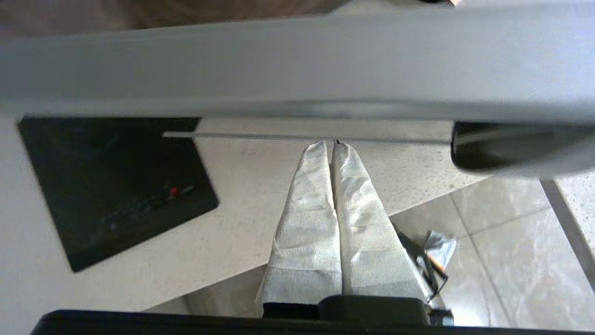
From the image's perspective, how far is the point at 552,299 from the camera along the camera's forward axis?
1.037 metres

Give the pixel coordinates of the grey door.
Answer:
(297, 70)

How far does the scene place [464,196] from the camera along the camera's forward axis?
1074 millimetres

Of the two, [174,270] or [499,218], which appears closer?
[174,270]

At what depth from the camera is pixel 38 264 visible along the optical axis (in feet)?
1.740

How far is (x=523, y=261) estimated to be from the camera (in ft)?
3.433

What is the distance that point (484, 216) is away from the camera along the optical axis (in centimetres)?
106.3

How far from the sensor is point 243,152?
16.09 inches

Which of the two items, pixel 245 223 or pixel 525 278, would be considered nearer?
pixel 245 223

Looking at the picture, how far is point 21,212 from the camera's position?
0.533m

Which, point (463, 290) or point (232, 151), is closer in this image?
point (232, 151)

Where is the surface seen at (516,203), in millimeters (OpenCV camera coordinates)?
(766, 123, 1033)

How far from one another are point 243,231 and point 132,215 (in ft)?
0.620

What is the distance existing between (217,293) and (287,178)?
111.8 centimetres

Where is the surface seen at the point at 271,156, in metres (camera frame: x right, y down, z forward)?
(-0.036, -0.016, 0.400)

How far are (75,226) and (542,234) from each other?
134.2cm

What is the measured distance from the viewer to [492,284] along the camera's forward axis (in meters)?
1.080

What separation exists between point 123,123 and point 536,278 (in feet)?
4.400
